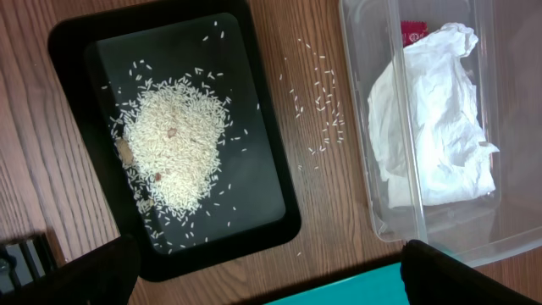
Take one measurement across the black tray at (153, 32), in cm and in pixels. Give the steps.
Actual span ~ 20.6 cm
Edge pixels: (90, 156), (272, 111)
Span in the image = sqrt((272 - 90)**2 + (156 - 111)**2) = 187 px
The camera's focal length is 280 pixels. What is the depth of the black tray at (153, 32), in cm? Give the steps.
Depth = focal length * actual span / span in the image = 280 * 20.6 / 187 = 30.8 cm
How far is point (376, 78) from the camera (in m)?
0.323
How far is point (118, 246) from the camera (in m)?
0.083
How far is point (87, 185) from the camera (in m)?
0.304
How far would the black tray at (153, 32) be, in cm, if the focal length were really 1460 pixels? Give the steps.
Depth = focal length * actual span / span in the image = 1460 * 20.6 / 187 = 160.8 cm
